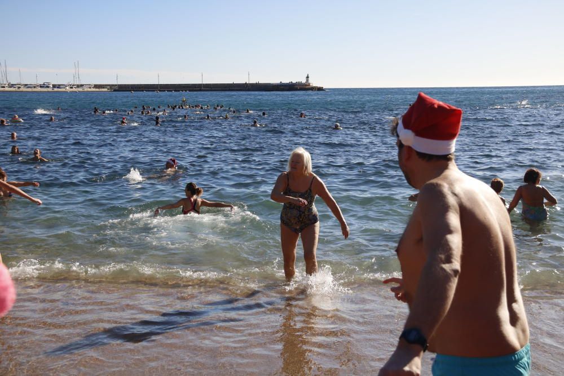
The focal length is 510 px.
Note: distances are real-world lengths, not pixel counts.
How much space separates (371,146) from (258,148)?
198 inches

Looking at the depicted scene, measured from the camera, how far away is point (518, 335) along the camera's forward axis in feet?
6.61

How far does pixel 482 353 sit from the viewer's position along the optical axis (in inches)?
76.1

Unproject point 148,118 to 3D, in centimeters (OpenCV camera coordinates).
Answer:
(-1040, -543, 3941)

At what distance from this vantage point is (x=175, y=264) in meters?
7.64

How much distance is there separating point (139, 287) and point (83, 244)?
105 inches

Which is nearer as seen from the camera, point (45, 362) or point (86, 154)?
point (45, 362)

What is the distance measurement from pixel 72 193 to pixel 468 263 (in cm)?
1262

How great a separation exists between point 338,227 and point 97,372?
5984 millimetres

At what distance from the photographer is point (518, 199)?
9.39m

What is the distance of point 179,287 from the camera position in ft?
21.6

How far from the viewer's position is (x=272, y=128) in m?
31.3

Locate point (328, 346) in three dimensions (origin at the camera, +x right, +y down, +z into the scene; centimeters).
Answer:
(44, 149, 478)

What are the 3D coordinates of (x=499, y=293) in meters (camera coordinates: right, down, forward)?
(0.83, 0.40, 1.94)

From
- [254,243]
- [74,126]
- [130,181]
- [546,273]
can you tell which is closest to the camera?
[546,273]

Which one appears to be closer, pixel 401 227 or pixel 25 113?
pixel 401 227

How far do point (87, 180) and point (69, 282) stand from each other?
8367 mm

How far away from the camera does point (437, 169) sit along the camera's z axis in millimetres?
2049

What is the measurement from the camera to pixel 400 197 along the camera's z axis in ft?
39.3

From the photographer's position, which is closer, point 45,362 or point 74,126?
point 45,362

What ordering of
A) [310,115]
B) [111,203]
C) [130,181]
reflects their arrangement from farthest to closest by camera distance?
[310,115] > [130,181] > [111,203]

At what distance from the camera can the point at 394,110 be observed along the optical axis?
181 feet

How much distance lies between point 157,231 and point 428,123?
8.15 meters
